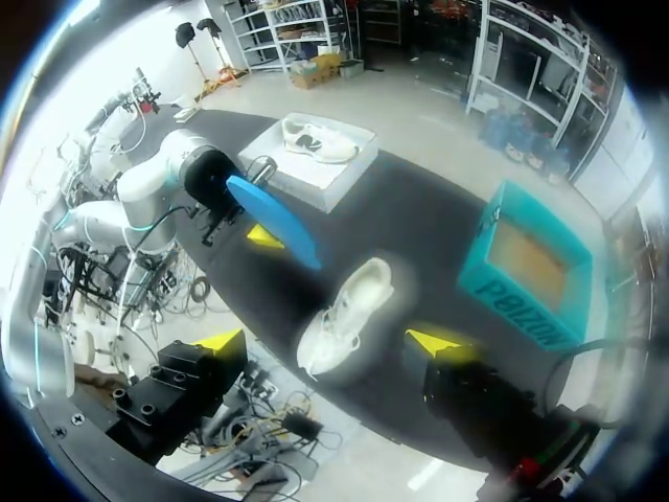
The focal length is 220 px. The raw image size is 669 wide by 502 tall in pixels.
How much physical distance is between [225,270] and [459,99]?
10.761ft

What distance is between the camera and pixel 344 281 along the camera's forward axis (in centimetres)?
53.3

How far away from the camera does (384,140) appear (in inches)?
70.84

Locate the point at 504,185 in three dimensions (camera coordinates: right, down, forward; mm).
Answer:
(447, -171, 406)

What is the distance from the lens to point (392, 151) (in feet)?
5.658

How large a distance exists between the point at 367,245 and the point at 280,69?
454.4cm

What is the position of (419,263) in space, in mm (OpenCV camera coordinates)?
(231, 24, 522)

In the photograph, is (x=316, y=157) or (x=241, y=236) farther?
(x=316, y=157)

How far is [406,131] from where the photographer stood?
1.827 meters

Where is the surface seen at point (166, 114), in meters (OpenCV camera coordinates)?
(-1.660, -1.430, 1.473)

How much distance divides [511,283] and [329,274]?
0.423m

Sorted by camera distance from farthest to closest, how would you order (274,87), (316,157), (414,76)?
(274,87) → (414,76) → (316,157)

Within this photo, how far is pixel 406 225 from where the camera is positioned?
22.43 inches

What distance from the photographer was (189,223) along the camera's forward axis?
0.707 m

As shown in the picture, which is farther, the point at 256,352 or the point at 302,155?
the point at 256,352

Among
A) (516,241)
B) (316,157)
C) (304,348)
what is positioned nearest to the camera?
(304,348)

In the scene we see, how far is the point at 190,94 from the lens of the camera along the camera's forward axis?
2.931 metres

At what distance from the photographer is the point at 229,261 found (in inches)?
23.99

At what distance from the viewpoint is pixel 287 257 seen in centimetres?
58.2

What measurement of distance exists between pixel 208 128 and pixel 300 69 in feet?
7.016

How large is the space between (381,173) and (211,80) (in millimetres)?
4902

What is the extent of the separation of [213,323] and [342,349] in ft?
4.109

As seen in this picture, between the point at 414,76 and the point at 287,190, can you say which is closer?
the point at 287,190
